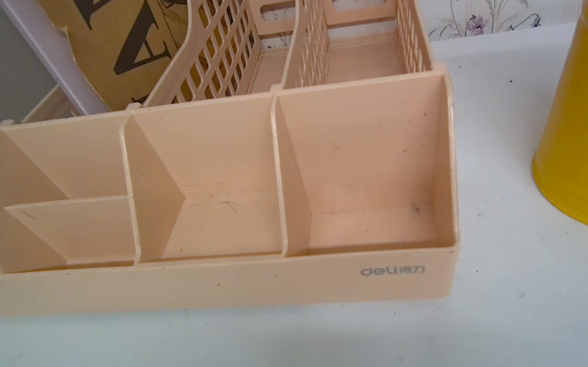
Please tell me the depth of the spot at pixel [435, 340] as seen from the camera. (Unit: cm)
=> 17 centimeters
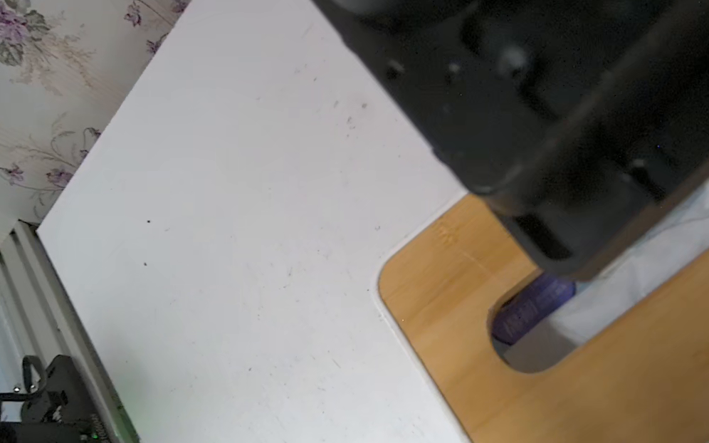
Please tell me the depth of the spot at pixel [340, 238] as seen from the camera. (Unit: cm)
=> 35 centimeters
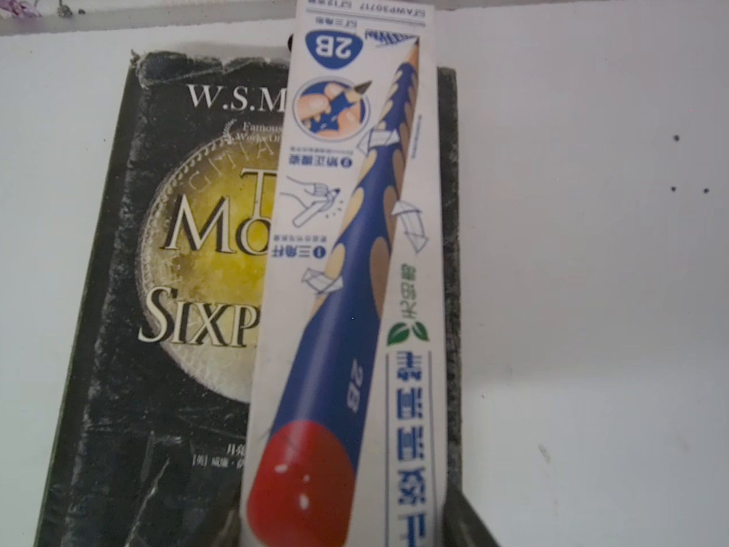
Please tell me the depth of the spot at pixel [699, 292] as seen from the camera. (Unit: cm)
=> 19 centimeters
